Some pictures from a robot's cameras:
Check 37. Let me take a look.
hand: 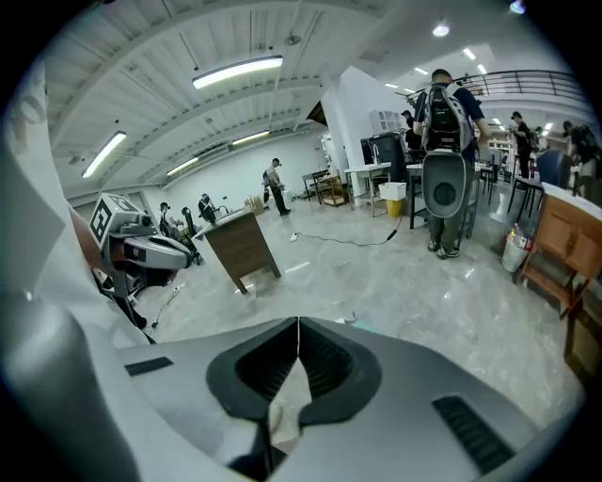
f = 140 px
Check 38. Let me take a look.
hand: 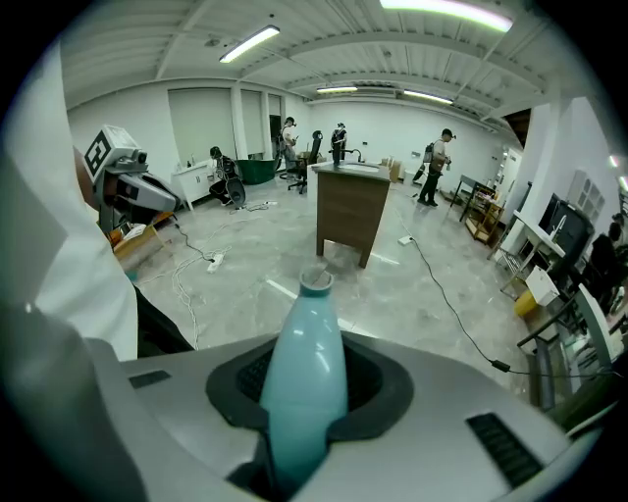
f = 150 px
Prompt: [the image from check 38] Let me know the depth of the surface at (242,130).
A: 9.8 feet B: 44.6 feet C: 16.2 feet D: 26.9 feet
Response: A

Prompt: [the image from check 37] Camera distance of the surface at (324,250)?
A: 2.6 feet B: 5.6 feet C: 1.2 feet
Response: B

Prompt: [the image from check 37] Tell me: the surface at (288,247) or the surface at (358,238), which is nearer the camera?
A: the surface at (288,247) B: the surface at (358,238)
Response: B

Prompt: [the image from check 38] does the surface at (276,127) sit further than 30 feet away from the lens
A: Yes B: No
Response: B

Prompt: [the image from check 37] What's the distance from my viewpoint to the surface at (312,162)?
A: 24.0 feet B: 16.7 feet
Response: B

